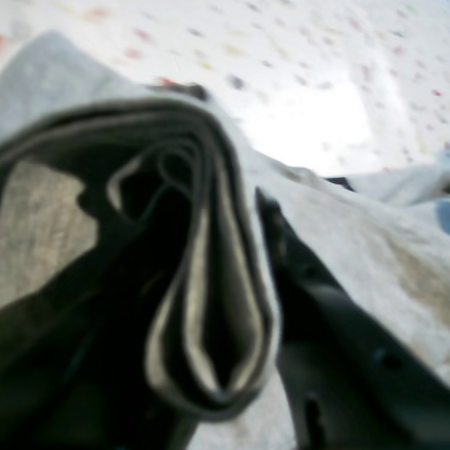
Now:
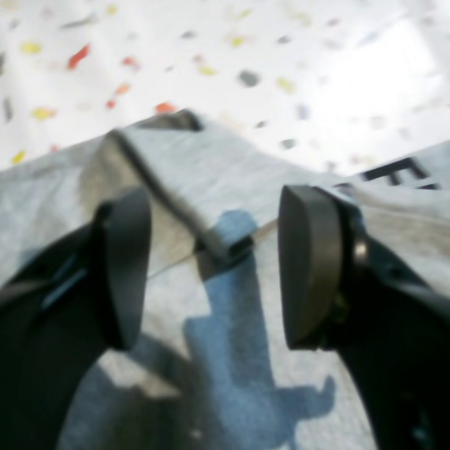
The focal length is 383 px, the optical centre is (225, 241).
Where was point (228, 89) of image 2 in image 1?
[219, 85]
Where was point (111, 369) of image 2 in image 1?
hidden
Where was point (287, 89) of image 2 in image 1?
[264, 101]
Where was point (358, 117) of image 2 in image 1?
[312, 137]
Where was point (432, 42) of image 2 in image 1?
[366, 103]
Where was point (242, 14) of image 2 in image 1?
[238, 33]
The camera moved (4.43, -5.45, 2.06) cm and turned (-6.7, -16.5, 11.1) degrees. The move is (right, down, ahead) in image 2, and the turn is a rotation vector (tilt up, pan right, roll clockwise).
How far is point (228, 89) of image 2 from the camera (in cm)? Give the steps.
In image 1: (219, 85)
Lens distortion: small
With the camera's turn undone = (219, 85) rotated by (6.7, 16.5, -11.1) degrees = (296, 18)
Disparity in y = 18 - 89 = -71 px
Pixels from centre = 18 - 241 = -223 px
Depth = (focal length × move down - pixels from centre × move ahead) / disparity = (383 × (-5.45) - (-223) × 2.06) / (-71) = (-2087.35 - (-459.38)) / (-71) = -1627.97 / (-71) = 22.9 cm
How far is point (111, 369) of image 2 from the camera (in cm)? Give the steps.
In image 1: hidden, so can't triangulate
Depth ≈ 17.0 cm
